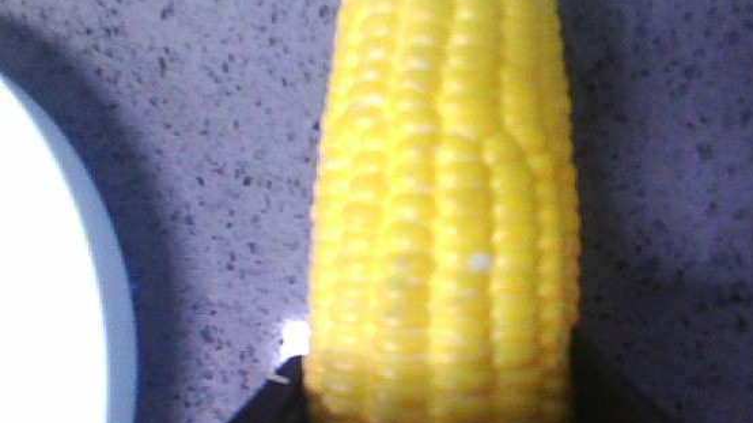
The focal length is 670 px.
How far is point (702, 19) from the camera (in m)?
0.134
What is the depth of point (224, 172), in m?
0.163
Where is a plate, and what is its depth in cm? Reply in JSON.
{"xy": [68, 332], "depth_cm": 16.6}
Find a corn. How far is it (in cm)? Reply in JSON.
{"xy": [445, 240], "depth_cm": 9.3}
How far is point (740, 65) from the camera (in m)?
0.131
